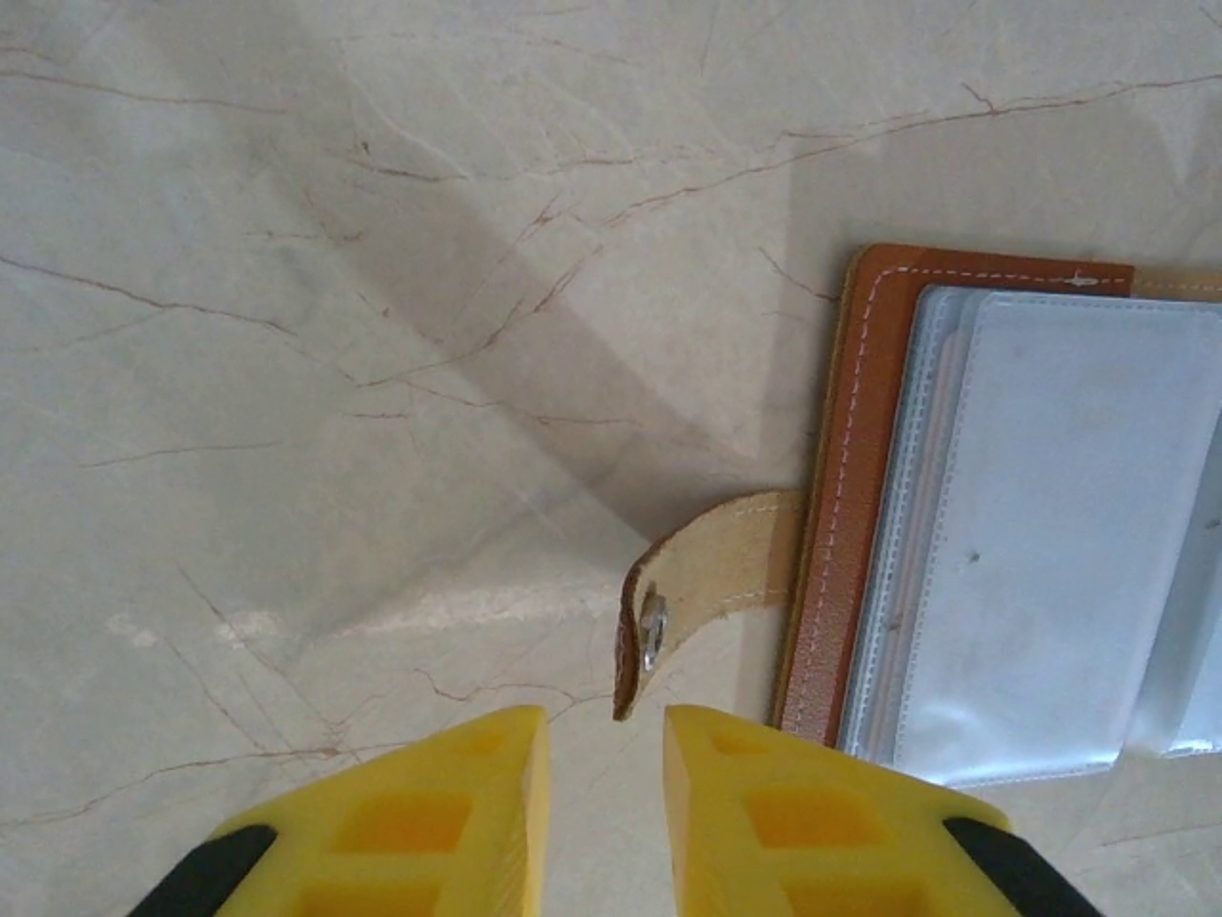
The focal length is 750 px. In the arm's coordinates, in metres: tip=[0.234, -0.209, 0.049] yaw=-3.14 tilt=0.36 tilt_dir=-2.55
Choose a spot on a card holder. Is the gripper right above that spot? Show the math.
Card holder: pixel (1058, 419)
Spot straight below the gripper: (542, 624)
Offset right in the picture ≈ 0.088 m
Offset up in the picture ≈ 0.032 m
Picture right, in the arm's axes = (cos(yaw), sin(yaw)) = (cos(-3.14), sin(-3.14)) = (-1.000, -0.002)
Picture up, in the arm's axes = (-sin(yaw), cos(yaw)) = (0.002, -1.000)
Move = offset right × picture right + offset up × picture up = 0.088 × (-1.000, -0.002) + 0.032 × (0.002, -1.000) = (-0.088, -0.032) m
Goal = tip + move = (0.234, -0.209) + (-0.088, -0.032) = (0.146, -0.241) m
Length of the move = √((-0.088)² + (-0.032)²) = 0.094 m
Lined up (within 0.02 m)? 0.094 ≥ 0.02, so no
